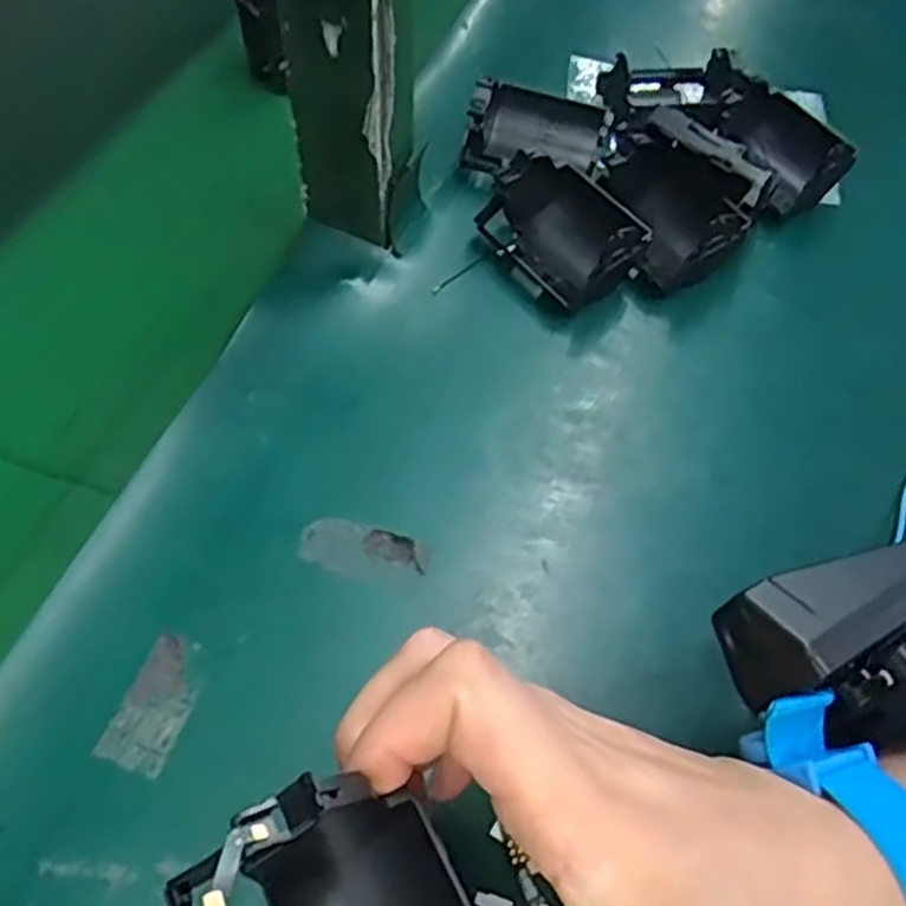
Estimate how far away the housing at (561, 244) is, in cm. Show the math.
Edge pixels: (498, 180), (619, 283)
True size: about 7.6 cm
Size in pixels = sqrt((619 - 498)^2 + (283 - 180)^2) = 159 px
Focal length: about 830 px
Depth = focal length * true size / size in pixels = 830 * 7.6 / 159 = 39.7 cm
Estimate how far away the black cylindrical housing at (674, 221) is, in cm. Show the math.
Edge pixels: (645, 143), (706, 277)
True size: about 7.2 cm
Size in pixels = sqrt((706 - 645)^2 + (277 - 143)^2) = 147 px
Depth = focal length * true size / size in pixels = 830 * 7.2 / 147 = 40.7 cm
